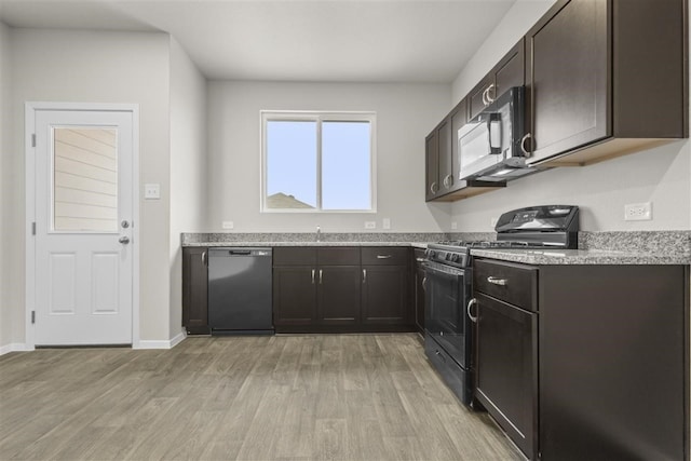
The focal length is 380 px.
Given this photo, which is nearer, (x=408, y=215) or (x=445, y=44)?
(x=445, y=44)

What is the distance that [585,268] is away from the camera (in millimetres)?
1463

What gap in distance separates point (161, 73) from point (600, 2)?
3303mm

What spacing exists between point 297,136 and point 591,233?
334 centimetres

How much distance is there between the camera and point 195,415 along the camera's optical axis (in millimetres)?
2084

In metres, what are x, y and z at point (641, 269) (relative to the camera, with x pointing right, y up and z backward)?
(1.15, -0.15, -1.47)

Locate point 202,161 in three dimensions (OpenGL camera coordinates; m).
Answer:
(-1.60, 0.77, -4.23)

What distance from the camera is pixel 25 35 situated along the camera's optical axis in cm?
335

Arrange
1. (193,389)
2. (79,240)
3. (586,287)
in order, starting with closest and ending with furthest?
(586,287) → (193,389) → (79,240)

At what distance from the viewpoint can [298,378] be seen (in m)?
2.62

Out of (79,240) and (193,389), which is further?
(79,240)

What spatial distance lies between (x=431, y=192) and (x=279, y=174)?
1.79 meters

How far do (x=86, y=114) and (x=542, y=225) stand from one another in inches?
150

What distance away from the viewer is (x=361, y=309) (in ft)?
12.5

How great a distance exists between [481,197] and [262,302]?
2.37 metres

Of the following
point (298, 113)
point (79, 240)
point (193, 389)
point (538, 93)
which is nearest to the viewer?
point (538, 93)

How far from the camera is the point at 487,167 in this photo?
2.50 metres

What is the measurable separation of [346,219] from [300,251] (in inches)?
34.0

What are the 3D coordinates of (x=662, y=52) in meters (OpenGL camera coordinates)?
(1.25, 0.70, -1.50)

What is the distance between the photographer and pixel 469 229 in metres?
3.91

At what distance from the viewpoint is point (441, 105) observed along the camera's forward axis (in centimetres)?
452

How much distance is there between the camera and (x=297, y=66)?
400 cm

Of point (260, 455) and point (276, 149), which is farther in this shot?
point (276, 149)
